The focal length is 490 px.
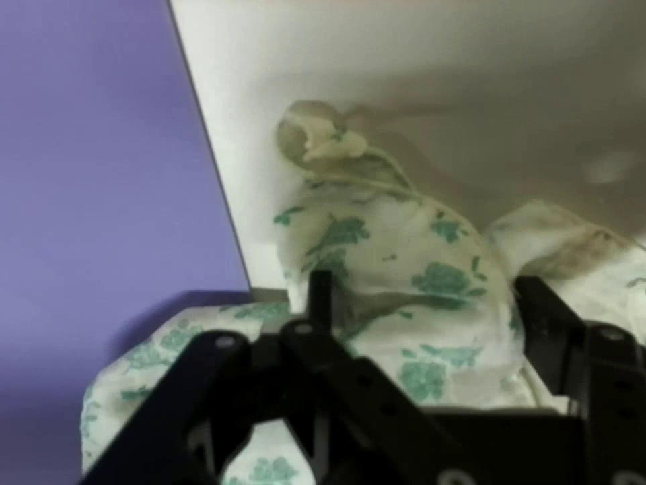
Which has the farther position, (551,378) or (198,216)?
(198,216)

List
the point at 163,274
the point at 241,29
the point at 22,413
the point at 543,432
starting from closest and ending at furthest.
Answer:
the point at 543,432 → the point at 241,29 → the point at 163,274 → the point at 22,413

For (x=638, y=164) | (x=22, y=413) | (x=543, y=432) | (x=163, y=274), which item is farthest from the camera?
(x=22, y=413)

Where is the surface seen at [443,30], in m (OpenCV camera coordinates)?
(0.031, -0.055, 0.128)

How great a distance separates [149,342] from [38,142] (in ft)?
0.231

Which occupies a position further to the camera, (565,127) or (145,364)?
(145,364)

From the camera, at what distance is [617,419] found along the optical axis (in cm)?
8.3

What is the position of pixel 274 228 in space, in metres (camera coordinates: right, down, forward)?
(-0.016, -0.005, 0.160)

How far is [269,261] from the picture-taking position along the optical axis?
16.9 centimetres

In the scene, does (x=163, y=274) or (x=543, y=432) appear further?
(x=163, y=274)

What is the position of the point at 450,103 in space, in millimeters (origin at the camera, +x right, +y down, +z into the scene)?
(36, -39, 139)

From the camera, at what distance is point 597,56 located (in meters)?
0.132

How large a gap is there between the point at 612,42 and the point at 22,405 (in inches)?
9.82

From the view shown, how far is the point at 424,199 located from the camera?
0.146 metres

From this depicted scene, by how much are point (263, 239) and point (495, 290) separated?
7.5cm

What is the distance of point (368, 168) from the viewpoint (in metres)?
0.143

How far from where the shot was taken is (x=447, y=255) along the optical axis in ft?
0.465

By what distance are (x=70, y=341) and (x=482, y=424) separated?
0.159 m

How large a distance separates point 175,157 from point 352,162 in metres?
0.052

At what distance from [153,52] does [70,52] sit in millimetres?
21

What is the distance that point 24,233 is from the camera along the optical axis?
162 mm

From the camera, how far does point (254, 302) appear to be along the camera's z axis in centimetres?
18.0

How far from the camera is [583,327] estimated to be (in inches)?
4.96
